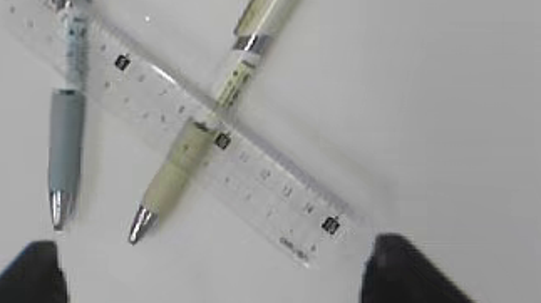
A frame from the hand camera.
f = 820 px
In image coordinates, the blue pen at [66, 143] lies on the following side of the gripper: left.
The translation of the blue pen at [66, 143] that puts it where the ruler at [181, 119] is, in camera coordinates, is 47 millimeters right, 10 millimeters up and 7 millimeters back.
Along the image's vertical axis, the blue pen at [66, 143] is displaced from the green pen at [221, 77] in this direction: down.
The horizontal direction the green pen at [221, 77] must move in the image to reach the blue pen at [66, 143] is left.
